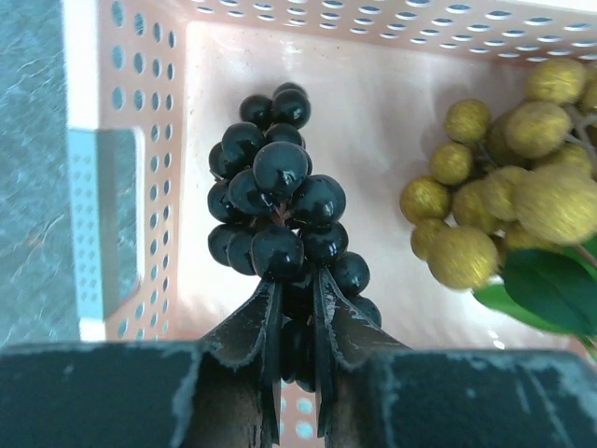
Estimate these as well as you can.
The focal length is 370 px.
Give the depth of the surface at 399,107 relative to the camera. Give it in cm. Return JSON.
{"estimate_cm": 20.3}
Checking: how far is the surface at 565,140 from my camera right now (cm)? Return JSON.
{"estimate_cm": 13.9}
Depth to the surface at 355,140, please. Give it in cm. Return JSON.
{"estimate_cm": 20.9}
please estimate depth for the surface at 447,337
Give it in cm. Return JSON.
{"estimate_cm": 24.7}
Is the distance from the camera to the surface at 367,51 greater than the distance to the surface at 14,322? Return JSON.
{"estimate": false}
